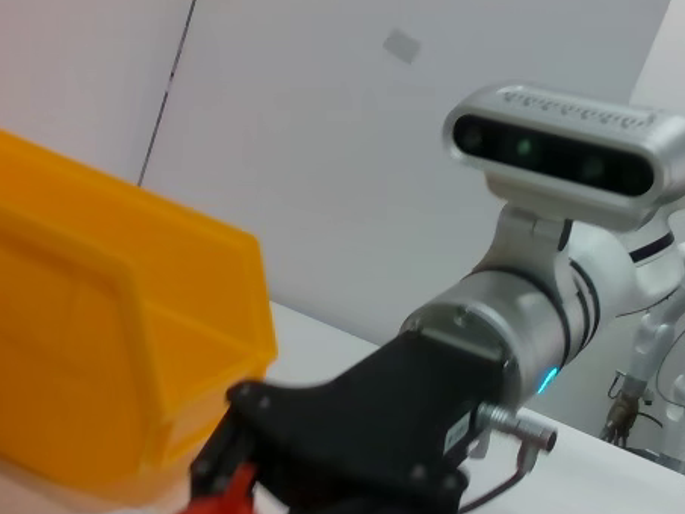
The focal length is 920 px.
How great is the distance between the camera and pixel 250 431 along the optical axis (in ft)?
1.03

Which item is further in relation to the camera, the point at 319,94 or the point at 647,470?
the point at 319,94

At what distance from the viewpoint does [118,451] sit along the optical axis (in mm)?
421

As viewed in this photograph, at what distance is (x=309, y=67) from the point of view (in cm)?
86.0

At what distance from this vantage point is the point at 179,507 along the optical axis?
18.18 inches

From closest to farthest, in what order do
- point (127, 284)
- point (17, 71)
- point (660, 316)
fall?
point (127, 284), point (17, 71), point (660, 316)

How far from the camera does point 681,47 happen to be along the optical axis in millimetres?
2496

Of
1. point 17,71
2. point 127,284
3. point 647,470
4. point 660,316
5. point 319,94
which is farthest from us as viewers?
point 660,316

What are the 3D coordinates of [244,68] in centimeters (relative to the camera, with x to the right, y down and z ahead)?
(-9.2, -17.6, 87.4)

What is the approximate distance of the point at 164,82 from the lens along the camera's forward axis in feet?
2.92

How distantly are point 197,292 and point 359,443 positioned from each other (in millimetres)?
254

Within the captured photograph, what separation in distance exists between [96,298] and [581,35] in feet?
1.79

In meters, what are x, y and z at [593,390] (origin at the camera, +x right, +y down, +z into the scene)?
(0.743, 0.397, 2.700)

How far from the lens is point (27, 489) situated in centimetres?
43.4

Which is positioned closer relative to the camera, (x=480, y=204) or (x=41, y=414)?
(x=41, y=414)

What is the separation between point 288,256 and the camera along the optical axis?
881mm

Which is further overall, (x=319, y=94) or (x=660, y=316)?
(x=660, y=316)

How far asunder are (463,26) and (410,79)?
65 millimetres

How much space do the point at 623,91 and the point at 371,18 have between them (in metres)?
0.23

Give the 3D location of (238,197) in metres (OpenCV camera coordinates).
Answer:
(-0.099, -0.057, 0.886)

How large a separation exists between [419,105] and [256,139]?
0.519ft

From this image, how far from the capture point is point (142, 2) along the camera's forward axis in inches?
31.58

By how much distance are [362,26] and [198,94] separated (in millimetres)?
168
